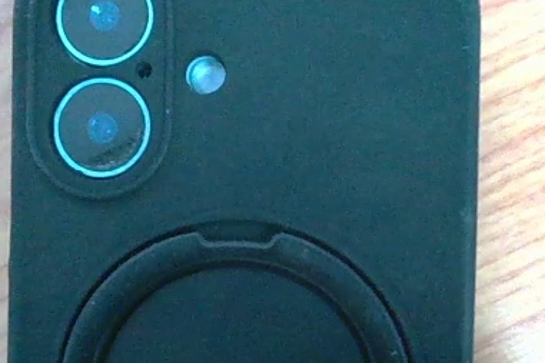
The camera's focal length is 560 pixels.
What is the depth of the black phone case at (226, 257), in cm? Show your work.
Real size ≈ 7.3 cm
Edges: (10, 254), (474, 261)
Apparent size = sqrt((474 - 10)^2 + (261 - 254)^2) = 464 px
Distance = focal length * real size / apparent size = 560 * 7.3 / 464 = 8.8 cm
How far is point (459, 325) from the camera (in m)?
0.085
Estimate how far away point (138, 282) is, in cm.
8.6
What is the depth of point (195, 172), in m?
0.087
